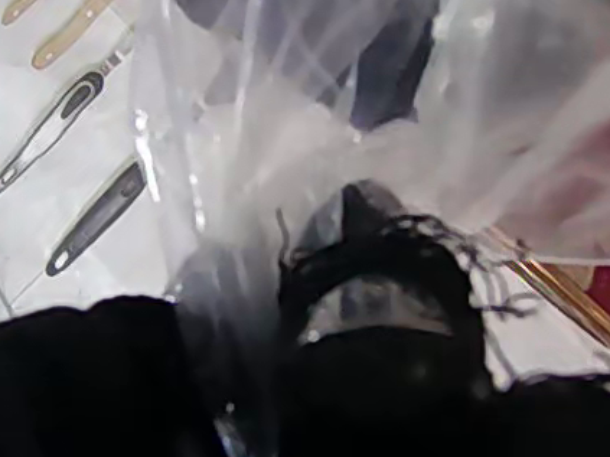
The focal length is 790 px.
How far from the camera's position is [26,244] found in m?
0.66

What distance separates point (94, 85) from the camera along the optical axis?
69.0 cm

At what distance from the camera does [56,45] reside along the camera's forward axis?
72.6 centimetres

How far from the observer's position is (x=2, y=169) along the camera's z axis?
0.70m
